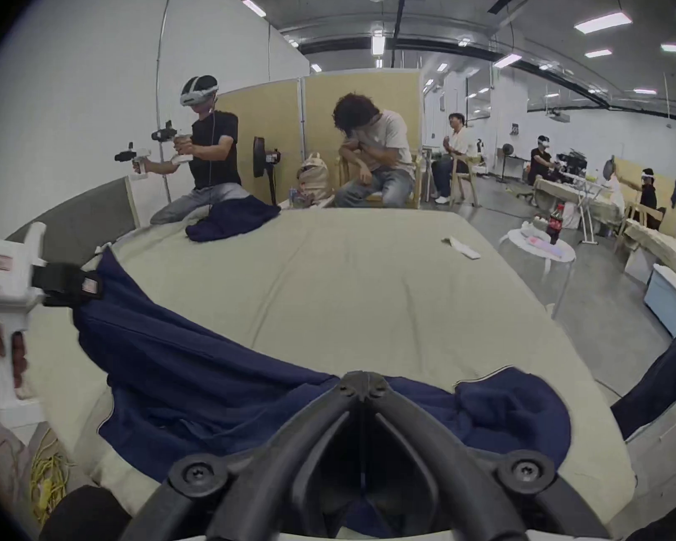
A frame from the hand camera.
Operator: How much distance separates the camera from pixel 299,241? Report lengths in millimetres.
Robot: about 753 millimetres
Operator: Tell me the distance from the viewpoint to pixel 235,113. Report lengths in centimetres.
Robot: about 174.8 centimetres
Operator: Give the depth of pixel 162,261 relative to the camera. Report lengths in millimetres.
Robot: about 710 millimetres
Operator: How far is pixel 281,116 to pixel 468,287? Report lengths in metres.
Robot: about 2.053 metres
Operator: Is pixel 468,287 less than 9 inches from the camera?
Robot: no
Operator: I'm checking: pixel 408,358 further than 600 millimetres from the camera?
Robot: no
